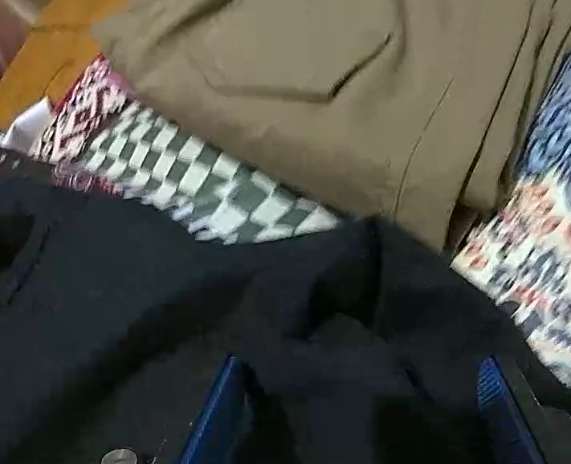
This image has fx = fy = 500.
Of pixel (564, 321) and pixel (60, 111), the more remote from the camera is pixel (60, 111).
The distance between the lens and pixel (124, 133) is 30.3 cm.
The direct distance between pixel (124, 133) and pixel (564, 321) works out to 27.3 cm.
The Euclidean distance from pixel (60, 111) to pixel (313, 124) measures 27.8 cm.
Of pixel (2, 4) and pixel (313, 266), the camera is closer to pixel (313, 266).
